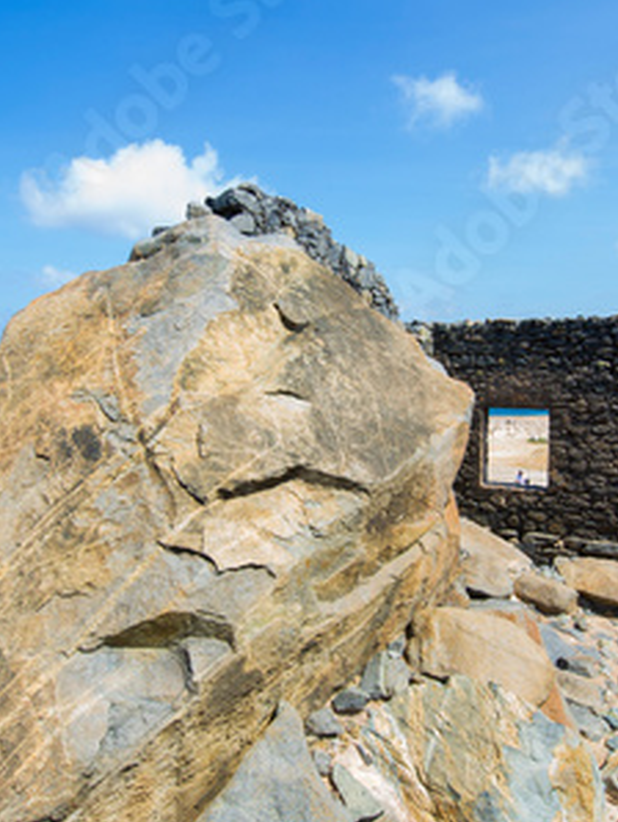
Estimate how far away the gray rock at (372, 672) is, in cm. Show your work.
Edge pixels: (379, 652), (378, 698)
Physical span ≈ 24.9 cm
Span in pixels = sqrt((379 - 378)^2 + (698 - 652)^2) = 46 px
Focal length ≈ 670 px
Distance from the camera = focal length * physical span / span in pixels = 670 * 24.9 / 46 = 362.7 cm
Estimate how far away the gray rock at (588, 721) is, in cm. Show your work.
Edge pixels: (568, 704), (607, 734)
Physical span ≈ 31.0 cm
Span in pixels = sqrt((607 - 568)^2 + (734 - 704)^2) = 49 px
Distance from the camera = focal length * physical span / span in pixels = 670 * 31.0 / 49 = 423.9 cm
